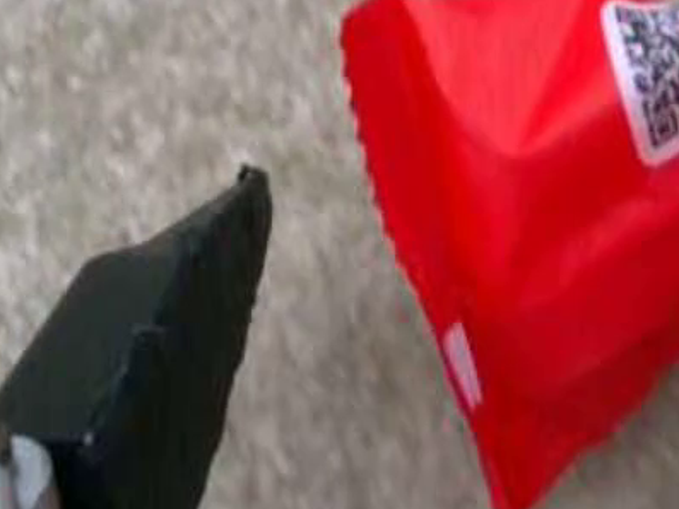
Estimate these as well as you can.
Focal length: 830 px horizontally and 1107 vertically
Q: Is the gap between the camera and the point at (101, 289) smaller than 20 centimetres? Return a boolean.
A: True
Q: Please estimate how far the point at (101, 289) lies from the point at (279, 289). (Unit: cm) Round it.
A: Approximately 4 centimetres.
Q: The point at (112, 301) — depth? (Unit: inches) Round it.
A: I'd estimate 4 inches.
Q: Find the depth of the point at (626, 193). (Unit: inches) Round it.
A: 4 inches from the camera.
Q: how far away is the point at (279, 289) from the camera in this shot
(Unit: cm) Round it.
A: Looks like 14 centimetres.
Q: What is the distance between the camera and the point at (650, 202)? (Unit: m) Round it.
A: Roughly 0.10 metres.
